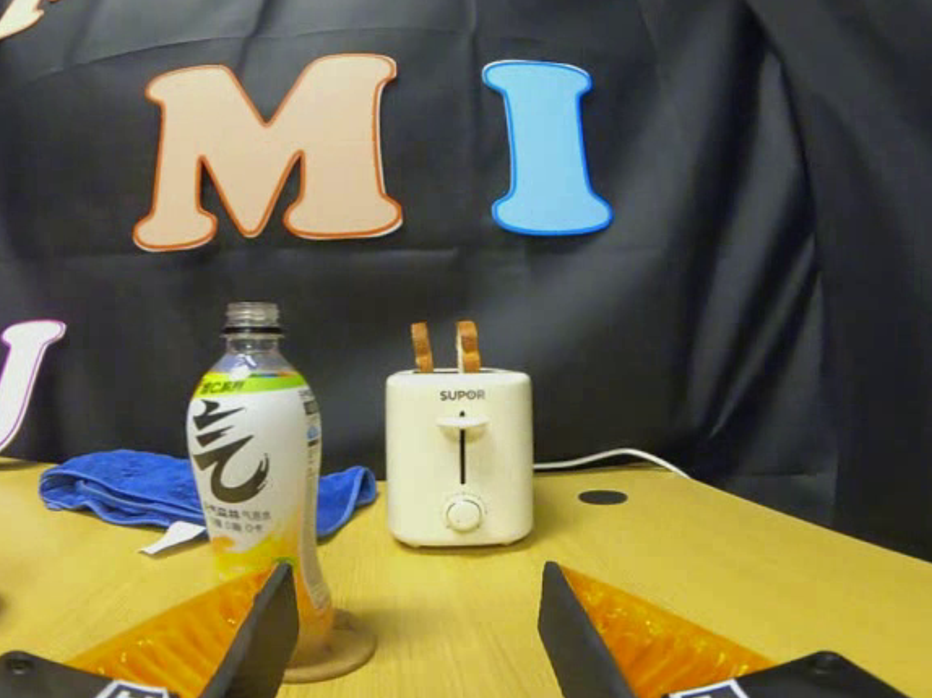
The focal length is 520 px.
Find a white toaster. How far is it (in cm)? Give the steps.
Location: (460, 414)
Endpoints: (387, 457), (531, 457)
Size in the image = 531 - 387 = 144 px
True size ≈ 12.5 cm
Depth = focal length · true size / size in the image = 520 · 12.5 / 144 = 45.1 cm
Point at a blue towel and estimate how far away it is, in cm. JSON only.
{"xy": [127, 484], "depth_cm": 48.5}
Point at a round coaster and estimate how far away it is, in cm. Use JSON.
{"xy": [351, 641], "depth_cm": 27.1}
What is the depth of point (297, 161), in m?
0.70
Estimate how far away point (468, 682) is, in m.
0.23
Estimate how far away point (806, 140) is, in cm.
64.2
